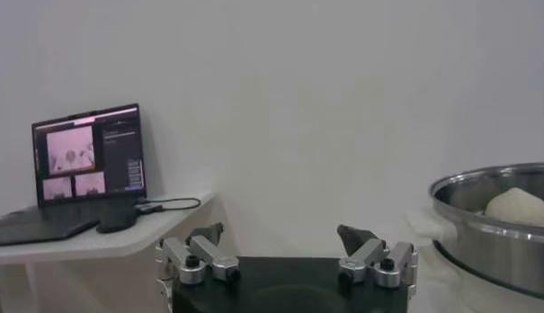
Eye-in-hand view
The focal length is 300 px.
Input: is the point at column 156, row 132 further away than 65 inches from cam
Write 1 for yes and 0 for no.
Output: 0
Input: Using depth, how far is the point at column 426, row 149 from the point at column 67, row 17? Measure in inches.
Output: 40.6
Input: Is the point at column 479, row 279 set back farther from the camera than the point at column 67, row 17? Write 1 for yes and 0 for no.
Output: 0
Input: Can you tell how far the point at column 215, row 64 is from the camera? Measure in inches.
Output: 30.2
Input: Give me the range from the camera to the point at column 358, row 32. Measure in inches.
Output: 27.4
